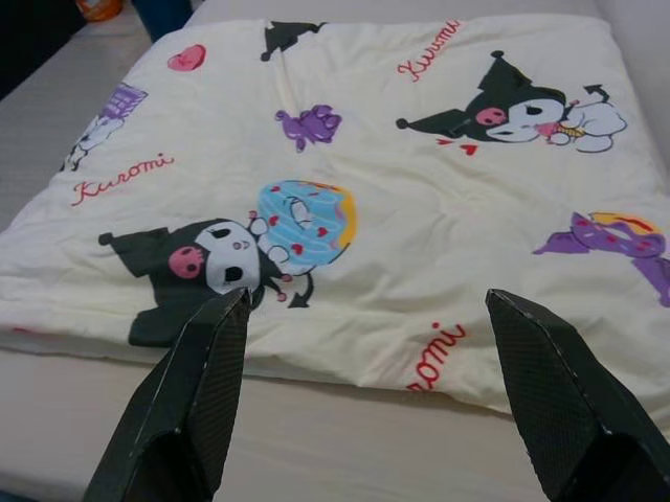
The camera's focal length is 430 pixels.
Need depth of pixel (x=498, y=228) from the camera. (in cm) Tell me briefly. Maybe 44.7 centimetres.
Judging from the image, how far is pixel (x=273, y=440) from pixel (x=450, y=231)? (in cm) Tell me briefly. Roughly 27.2 centimetres in a straight line.
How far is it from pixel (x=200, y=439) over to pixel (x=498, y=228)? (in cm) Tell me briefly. It comes to 42.4 centimetres.
